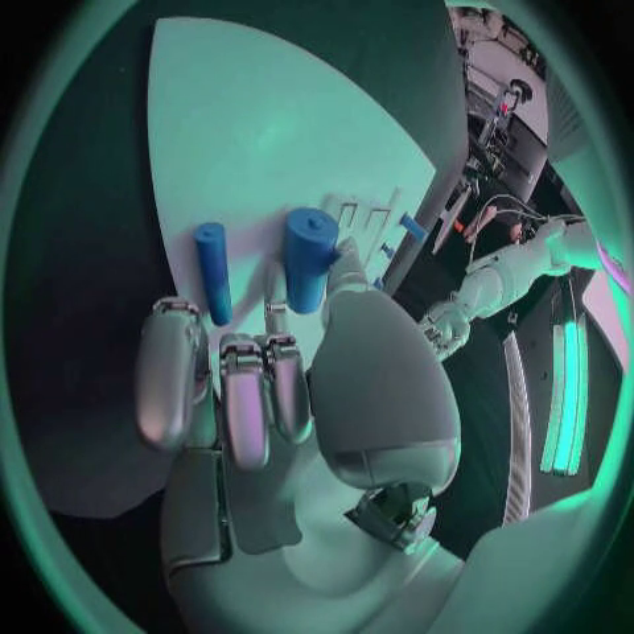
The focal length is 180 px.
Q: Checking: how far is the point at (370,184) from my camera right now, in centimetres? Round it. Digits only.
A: 15
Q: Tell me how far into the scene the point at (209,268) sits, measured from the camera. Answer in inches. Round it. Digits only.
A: 3
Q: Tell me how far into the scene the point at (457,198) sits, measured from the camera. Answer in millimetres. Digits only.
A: 1177
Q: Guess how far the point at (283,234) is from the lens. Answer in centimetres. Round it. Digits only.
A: 12
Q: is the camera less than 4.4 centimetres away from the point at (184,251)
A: no
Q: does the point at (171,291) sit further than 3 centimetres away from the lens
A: yes
